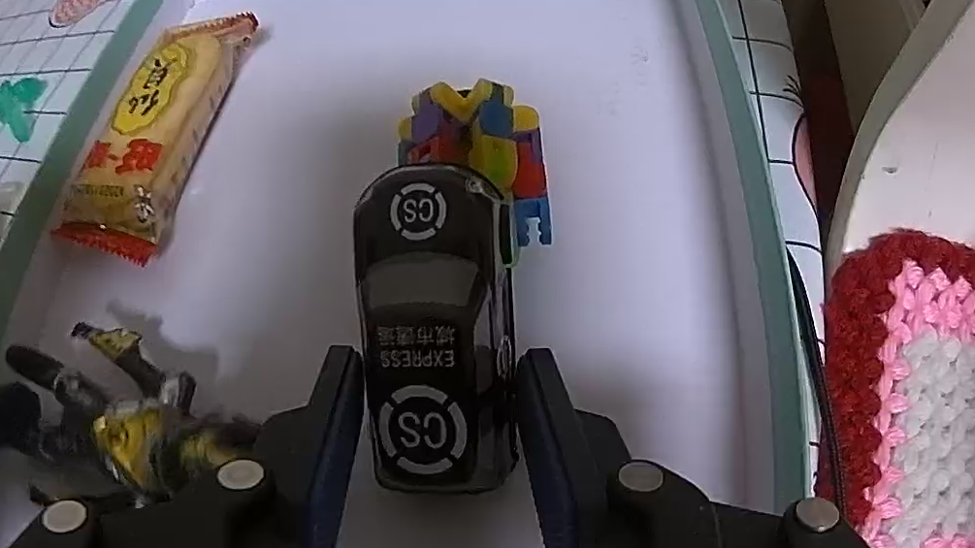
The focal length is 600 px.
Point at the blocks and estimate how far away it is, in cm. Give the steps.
Position in the image: (479, 144)
Opposite edges: (412, 97), (547, 189)
Span in pixels = √((547 - 412)² + (189 - 97)²) = 163 px
Real span ≈ 4.1 cm
Depth = focal length × real span / span in pixels = 600 × 4.1 / 163 = 15.1 cm
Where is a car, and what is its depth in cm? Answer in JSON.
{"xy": [435, 328], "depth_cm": 11.0}
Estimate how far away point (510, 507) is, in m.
0.13
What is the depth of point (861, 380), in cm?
13.2
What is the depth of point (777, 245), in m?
0.12
